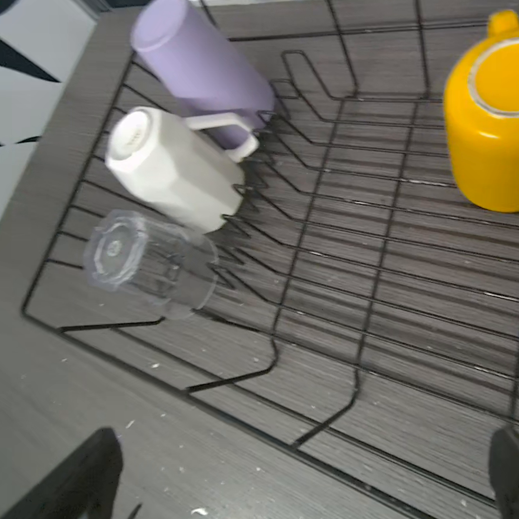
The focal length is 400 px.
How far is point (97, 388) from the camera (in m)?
0.427
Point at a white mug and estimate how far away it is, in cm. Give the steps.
Location: (173, 169)
Endpoints: (162, 212), (190, 117)
Span in pixels = √((190 - 162)² + (212 - 117)²) = 99 px
True span ≈ 8.1 cm
Depth = focal length × true span / span in pixels = 400 × 8.1 / 99 = 32.7 cm
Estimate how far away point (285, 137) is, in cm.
43.6
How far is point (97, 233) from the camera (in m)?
0.334
